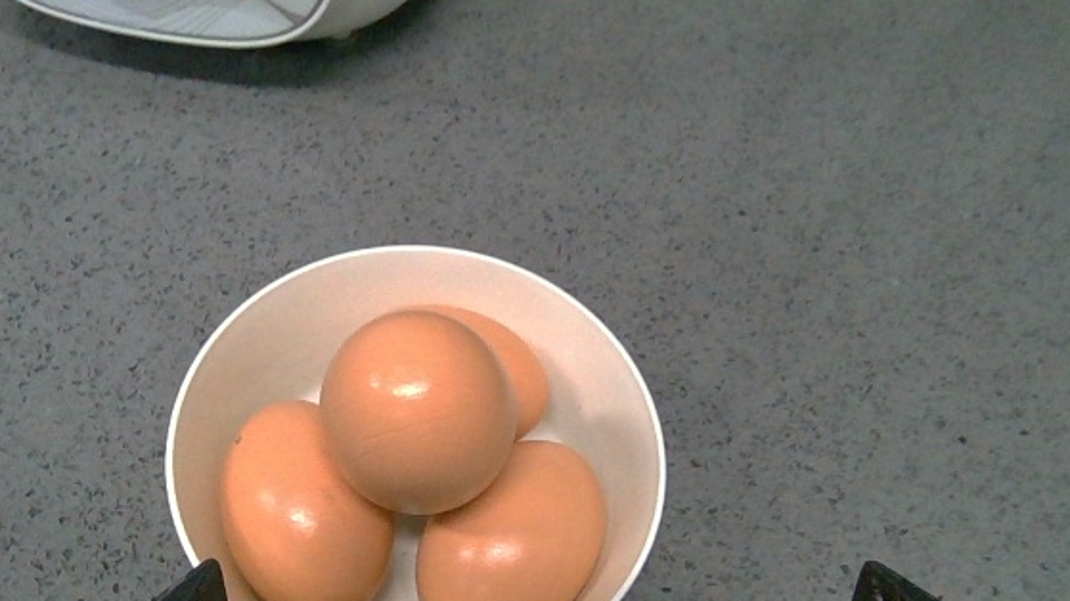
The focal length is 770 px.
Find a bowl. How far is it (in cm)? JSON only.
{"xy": [265, 355], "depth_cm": 20.8}
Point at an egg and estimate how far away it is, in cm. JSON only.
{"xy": [508, 559], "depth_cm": 17.7}
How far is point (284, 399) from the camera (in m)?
0.215
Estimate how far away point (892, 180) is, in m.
0.326
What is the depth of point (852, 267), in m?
0.297
